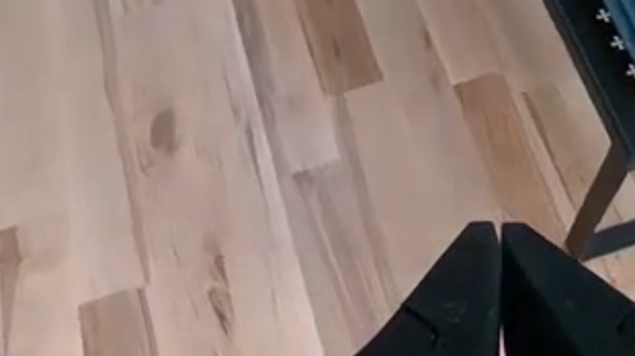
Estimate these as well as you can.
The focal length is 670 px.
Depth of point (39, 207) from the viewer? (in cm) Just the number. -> 46.3
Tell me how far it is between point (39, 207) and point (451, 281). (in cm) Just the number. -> 42.6
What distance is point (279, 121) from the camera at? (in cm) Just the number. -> 46.3
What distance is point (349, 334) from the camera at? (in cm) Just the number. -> 40.0
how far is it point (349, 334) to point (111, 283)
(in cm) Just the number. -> 14.8
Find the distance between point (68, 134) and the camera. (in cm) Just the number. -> 48.2
